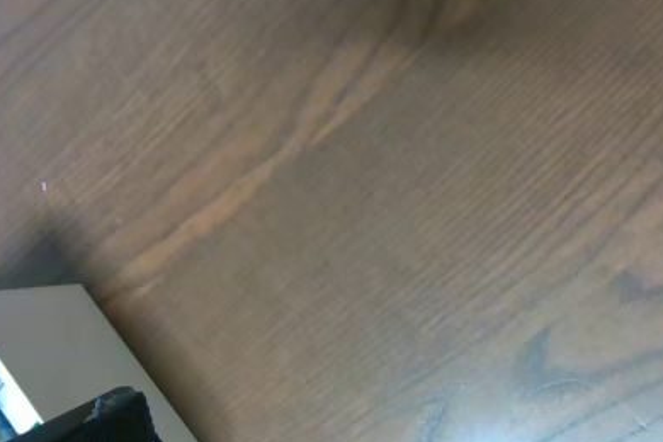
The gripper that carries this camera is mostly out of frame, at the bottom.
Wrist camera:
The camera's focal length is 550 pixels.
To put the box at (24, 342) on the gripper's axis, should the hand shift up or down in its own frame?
Down
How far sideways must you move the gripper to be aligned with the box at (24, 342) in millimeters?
229 millimetres left
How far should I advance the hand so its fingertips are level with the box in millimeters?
Roughly 194 millimetres
